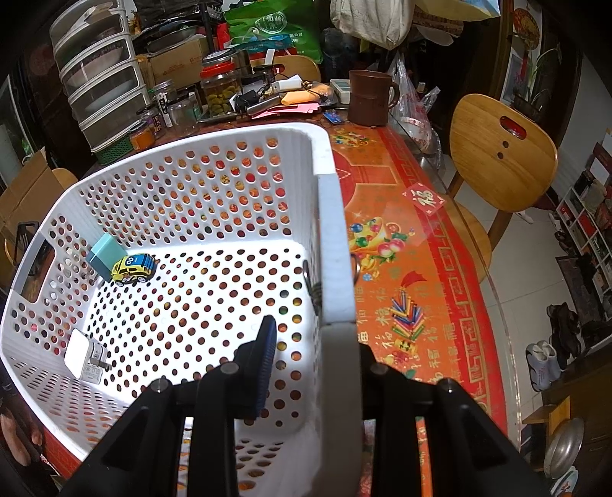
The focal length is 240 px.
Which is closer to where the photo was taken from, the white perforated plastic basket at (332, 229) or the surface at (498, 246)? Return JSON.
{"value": "white perforated plastic basket at (332, 229)"}
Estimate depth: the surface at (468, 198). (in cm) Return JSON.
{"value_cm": 123.0}
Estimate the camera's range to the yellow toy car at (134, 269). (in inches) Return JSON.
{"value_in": 8.1}
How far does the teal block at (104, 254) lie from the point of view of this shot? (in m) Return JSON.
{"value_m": 0.208}
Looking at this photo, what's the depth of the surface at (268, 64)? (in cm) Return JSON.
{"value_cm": 68.7}
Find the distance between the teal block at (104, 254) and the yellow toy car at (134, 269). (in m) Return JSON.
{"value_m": 0.060}
